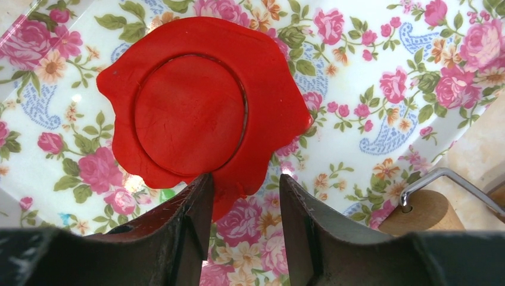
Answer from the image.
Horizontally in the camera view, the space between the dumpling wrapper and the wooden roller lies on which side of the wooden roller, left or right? Left.
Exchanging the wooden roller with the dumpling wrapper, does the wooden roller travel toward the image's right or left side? Left.
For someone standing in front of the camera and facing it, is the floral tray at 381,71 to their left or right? Left.
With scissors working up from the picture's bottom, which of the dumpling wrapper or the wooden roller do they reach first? The wooden roller.
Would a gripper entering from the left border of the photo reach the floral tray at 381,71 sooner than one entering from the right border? No.
